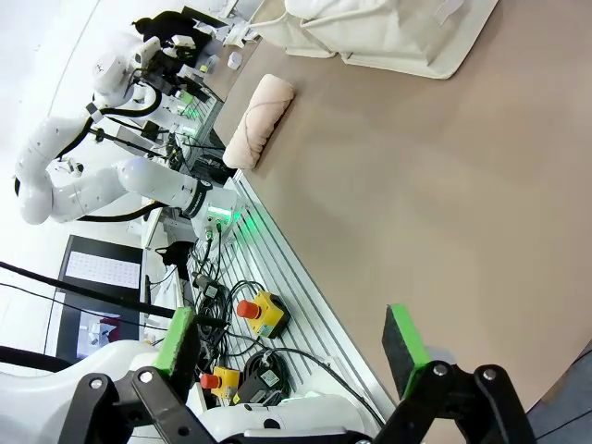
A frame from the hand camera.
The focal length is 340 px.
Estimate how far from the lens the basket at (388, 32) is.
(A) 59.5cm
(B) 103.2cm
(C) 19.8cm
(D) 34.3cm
D
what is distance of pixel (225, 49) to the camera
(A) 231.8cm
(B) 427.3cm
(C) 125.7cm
A
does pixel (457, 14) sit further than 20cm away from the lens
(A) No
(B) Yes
B
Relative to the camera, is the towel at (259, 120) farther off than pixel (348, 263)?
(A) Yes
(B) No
A
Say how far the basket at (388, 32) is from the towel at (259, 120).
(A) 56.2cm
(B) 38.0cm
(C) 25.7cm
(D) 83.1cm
B
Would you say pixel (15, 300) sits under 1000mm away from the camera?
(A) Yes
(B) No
B
